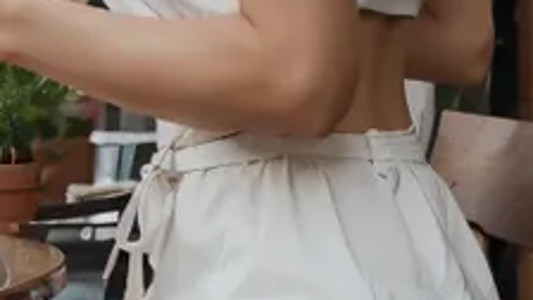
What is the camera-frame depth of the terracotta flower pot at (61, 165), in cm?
457.0
